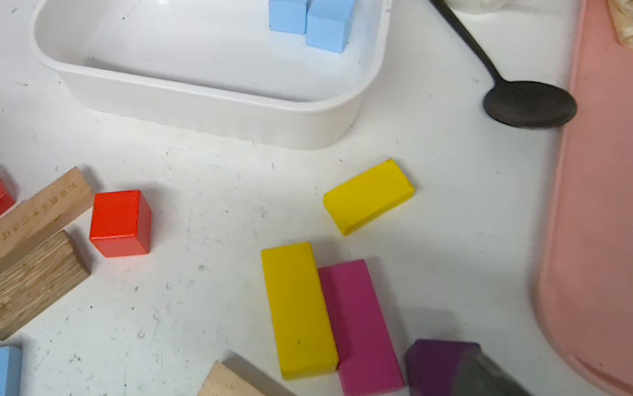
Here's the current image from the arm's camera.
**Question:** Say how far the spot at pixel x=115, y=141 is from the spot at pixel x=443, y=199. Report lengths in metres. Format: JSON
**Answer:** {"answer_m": 0.226}

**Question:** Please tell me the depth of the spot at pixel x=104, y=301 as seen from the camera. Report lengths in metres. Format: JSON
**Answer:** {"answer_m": 0.278}

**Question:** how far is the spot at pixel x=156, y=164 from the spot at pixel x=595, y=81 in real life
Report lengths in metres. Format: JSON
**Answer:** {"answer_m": 0.308}

